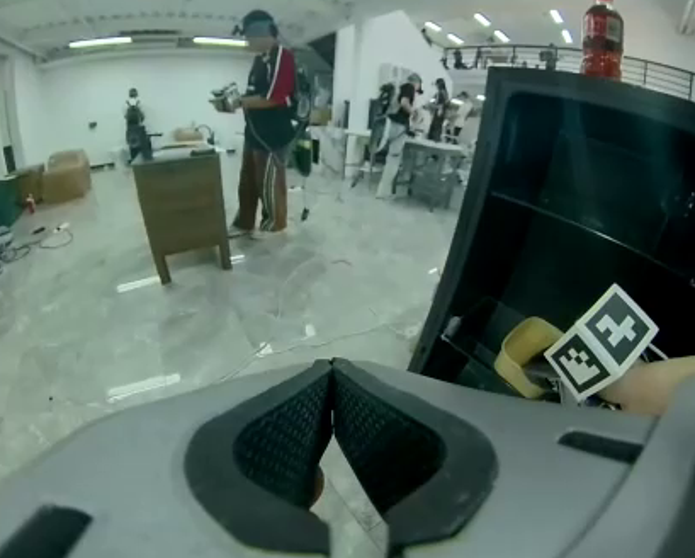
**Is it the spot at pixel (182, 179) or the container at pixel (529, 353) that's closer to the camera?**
the container at pixel (529, 353)

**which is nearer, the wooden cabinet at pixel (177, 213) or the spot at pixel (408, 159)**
the wooden cabinet at pixel (177, 213)

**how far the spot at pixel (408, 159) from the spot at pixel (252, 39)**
2.41 m

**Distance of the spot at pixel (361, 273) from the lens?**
1.69 m

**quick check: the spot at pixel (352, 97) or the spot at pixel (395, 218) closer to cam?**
the spot at pixel (395, 218)

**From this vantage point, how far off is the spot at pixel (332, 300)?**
1.45 m

